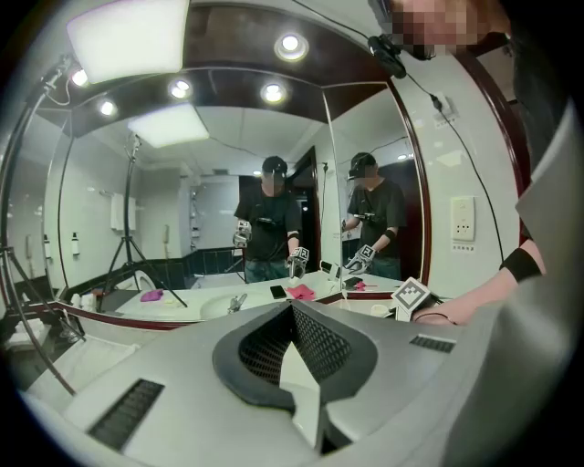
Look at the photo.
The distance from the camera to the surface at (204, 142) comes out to 120.0 cm.
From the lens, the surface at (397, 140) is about 53.0 cm away.
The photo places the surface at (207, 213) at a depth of 211.0 cm.
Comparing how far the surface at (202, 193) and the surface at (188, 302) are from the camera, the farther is the surface at (202, 193).
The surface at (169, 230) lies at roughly 140.8 cm from the camera.
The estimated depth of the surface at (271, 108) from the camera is 68.6 cm.
